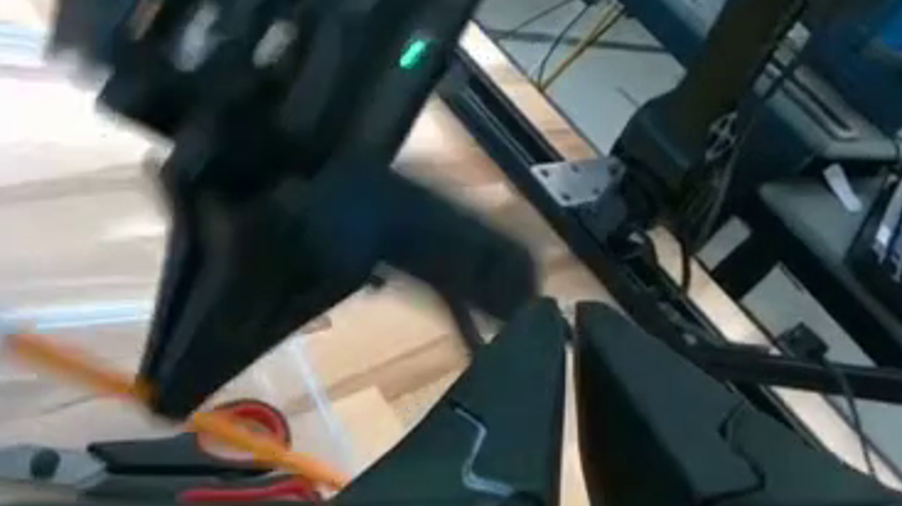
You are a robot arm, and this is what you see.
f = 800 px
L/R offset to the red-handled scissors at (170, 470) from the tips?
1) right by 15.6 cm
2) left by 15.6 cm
2
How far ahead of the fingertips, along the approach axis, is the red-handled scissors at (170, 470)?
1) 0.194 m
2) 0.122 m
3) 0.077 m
1
